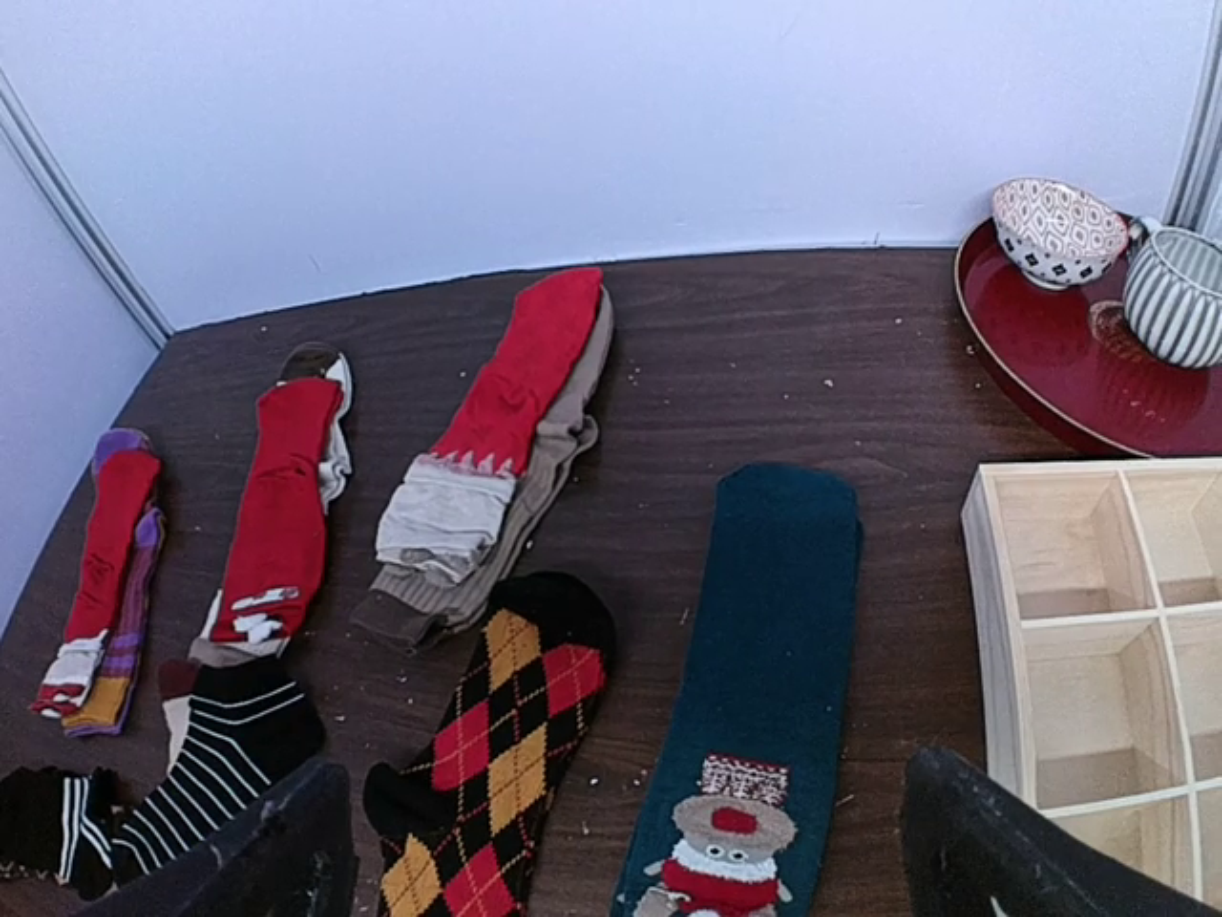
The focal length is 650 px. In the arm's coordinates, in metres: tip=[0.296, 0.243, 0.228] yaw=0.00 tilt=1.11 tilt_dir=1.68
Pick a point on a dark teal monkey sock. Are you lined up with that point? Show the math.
Dark teal monkey sock: at (736, 816)
Spot straight below the gripper: (728, 866)
Gap right in the picture ≈ 0.005 m
Gap up in the picture ≈ 0.023 m
Picture right, in the arm's axes = (cos(yaw), sin(yaw)) = (cos(0.00), sin(0.00)) = (1.000, 0.000)
Picture up, in the arm's axes = (-sin(yaw), cos(yaw)) = (0.000, 1.000)
Move = gap right × picture right + gap up × picture up = 0.005 × (1.000, 0.000) + 0.023 × (0.000, 1.000) = (0.005, 0.023) m
New position = tip + move = (0.296, 0.243) + (0.005, 0.023) = (0.301, 0.266) m
Distance to move = √(0.005² + 0.023²) = 0.024 m
Lined up (within 0.02 m)? 0.024 ≥ 0.02, so no
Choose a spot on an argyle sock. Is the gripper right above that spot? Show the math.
Argyle sock: at (461, 816)
Spot straight below the gripper: (728, 866)
Gap right in the picture ≈ -0.130 m
Gap up in the picture ≈ 0.026 m
Picture right, in the arm's axes = (cos(yaw), sin(yaw)) = (cos(0.00), sin(0.00)) = (1.000, 0.000)
Picture up, in the arm's axes = (-sin(yaw), cos(yaw)) = (0.000, 1.000)
Move = gap right × picture right + gap up × picture up = -0.130 × (1.000, 0.000) + 0.026 × (0.000, 1.000) = (-0.130, 0.026) m
New position = tip + move = (0.296, 0.243) + (-0.130, 0.026) = (0.166, 0.269) m
Distance to move = √((-0.130)² + 0.026²) = 0.133 m
Lined up (within 0.02 m)? 0.133 ≥ 0.02, so no
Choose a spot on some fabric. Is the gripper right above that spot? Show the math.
Fabric: at (443, 516)
Spot straight below the gripper: (728, 866)
Gap right in the picture ≈ -0.157 m
Gap up in the picture ≈ 0.206 m
Picture right, in the arm's axes = (cos(yaw), sin(yaw)) = (cos(0.00), sin(0.00)) = (1.000, 0.000)
Picture up, in the arm's axes = (-sin(yaw), cos(yaw)) = (0.000, 1.000)
Move = gap right × picture right + gap up × picture up = -0.157 × (1.000, 0.000) + 0.206 × (0.000, 1.000) = (-0.157, 0.206) m
New position = tip + move = (0.296, 0.243) + (-0.157, 0.206) = (0.139, 0.449) m
Distance to move = √((-0.157)² + 0.206²) = 0.259 m
Lined up (within 0.02 m)? 0.259 ≥ 0.02, so no
